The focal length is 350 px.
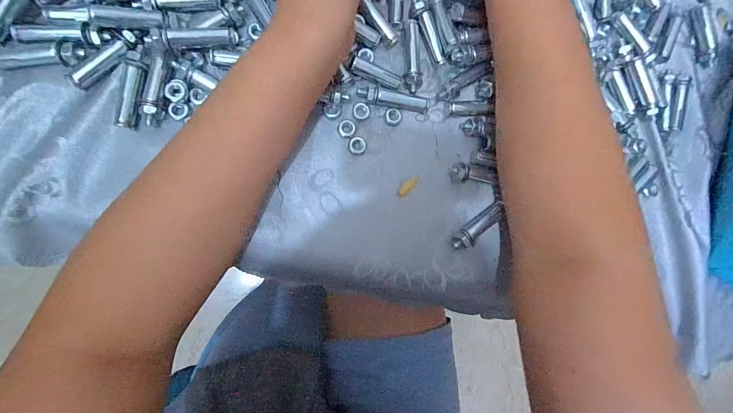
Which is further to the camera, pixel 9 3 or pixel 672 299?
pixel 672 299

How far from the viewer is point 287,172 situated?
25.7 cm

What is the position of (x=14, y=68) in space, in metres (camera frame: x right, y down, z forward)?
(-0.231, -0.090, 0.230)

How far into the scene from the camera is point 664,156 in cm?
31.1

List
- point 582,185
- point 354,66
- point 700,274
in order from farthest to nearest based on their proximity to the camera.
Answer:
1. point 700,274
2. point 354,66
3. point 582,185

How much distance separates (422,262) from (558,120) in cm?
13.7

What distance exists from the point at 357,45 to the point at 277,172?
11.5cm

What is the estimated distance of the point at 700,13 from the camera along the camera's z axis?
31.9cm

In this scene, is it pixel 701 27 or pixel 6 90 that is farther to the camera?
pixel 701 27

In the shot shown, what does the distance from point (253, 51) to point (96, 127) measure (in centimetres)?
12.9

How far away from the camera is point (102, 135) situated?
0.764 feet

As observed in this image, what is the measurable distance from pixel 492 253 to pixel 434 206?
61 mm

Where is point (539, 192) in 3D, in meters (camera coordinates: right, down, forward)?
(0.115, -0.010, 0.232)

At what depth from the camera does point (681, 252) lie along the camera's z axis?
302 mm

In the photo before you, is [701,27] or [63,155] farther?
[701,27]

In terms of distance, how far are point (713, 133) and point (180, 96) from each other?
0.452 meters

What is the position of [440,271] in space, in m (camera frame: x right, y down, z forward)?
(0.058, 0.051, 0.277)

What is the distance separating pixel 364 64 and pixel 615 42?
0.229 metres

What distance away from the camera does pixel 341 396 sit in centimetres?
39.6

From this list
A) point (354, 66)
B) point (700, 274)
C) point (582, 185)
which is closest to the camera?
point (582, 185)

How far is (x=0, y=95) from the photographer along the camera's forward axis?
22.8cm

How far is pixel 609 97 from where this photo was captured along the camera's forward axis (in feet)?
0.997

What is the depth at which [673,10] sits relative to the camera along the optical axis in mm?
321
